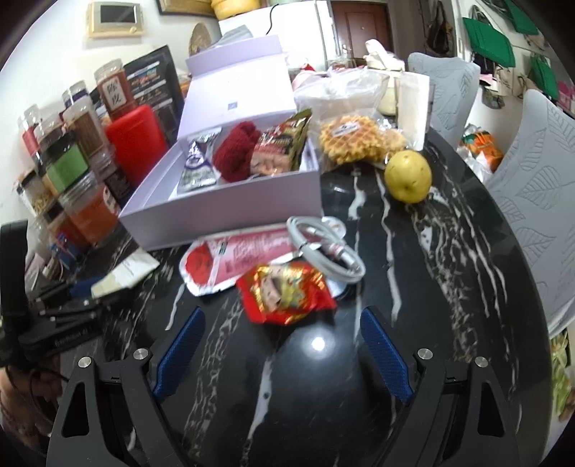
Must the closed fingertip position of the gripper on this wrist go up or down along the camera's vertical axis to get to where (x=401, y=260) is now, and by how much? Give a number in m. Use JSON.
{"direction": "up", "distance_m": 0.024}

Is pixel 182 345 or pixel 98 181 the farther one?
pixel 98 181

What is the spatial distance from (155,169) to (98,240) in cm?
14.7

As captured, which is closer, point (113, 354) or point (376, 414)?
point (376, 414)

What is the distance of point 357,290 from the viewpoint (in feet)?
0.527

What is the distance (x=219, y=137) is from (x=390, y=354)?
0.390 meters

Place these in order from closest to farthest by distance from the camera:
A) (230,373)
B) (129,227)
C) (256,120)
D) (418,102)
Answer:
1. (230,373)
2. (129,227)
3. (418,102)
4. (256,120)

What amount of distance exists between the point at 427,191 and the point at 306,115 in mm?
154

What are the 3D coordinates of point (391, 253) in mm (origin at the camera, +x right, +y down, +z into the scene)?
(95, 7, 176)

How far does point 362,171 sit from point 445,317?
20.6cm

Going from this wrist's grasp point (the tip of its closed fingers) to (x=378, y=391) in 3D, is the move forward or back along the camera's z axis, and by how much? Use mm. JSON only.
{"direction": "back", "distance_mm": 21}

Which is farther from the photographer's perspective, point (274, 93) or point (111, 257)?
point (274, 93)

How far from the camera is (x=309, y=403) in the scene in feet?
0.369

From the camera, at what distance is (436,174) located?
241 mm

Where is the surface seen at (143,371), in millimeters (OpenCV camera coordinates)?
(-51, 46, 60)

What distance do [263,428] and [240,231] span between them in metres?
0.173

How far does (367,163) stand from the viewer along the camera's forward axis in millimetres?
278

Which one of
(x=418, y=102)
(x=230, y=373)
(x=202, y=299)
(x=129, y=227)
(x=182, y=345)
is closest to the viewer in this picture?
(x=182, y=345)

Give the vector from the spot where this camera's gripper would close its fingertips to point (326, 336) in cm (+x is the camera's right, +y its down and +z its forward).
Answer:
(2.9, 2.6, 1.3)

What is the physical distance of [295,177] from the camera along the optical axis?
179 mm

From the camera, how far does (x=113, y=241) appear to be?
0.896ft

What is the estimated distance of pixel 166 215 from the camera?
20.2 centimetres

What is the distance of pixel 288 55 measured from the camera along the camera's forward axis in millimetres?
553

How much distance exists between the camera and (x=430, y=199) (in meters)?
0.212

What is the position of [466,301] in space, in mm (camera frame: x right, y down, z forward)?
(148, 46, 129)

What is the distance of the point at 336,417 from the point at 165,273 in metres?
0.203

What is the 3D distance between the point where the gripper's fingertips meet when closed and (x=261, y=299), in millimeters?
16
